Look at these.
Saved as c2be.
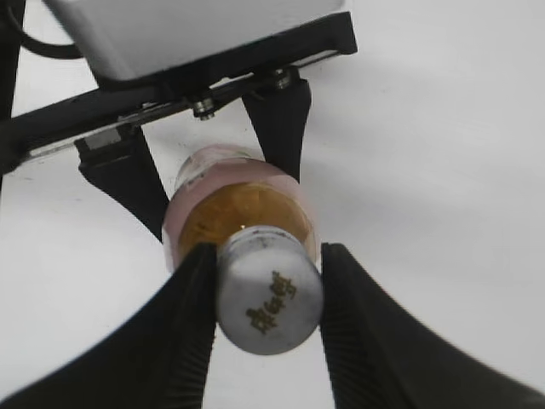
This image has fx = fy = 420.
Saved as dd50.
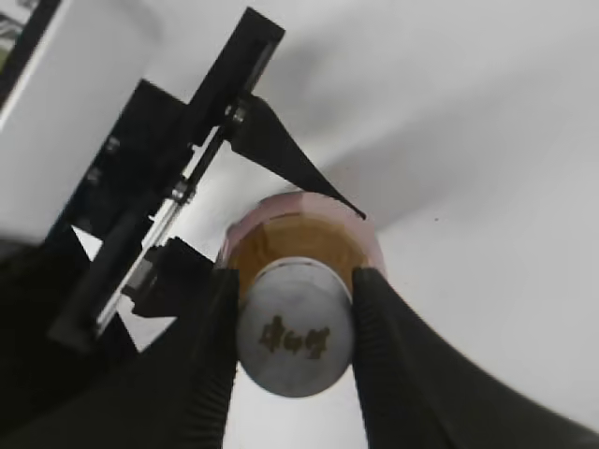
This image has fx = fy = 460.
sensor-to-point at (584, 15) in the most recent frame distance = 12.6 inches.
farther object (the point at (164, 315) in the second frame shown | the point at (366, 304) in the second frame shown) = The point at (164, 315) in the second frame shown.
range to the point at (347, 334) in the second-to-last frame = 3.4 inches.
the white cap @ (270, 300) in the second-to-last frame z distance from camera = 4.4 inches.
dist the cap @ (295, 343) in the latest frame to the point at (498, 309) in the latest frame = 10.9 inches.
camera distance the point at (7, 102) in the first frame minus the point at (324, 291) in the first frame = 7.3 inches.
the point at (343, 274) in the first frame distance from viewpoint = 3.8 inches.
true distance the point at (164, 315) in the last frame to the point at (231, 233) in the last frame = 2.2 inches.
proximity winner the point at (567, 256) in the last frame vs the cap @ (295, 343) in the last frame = The cap @ (295, 343) in the last frame.
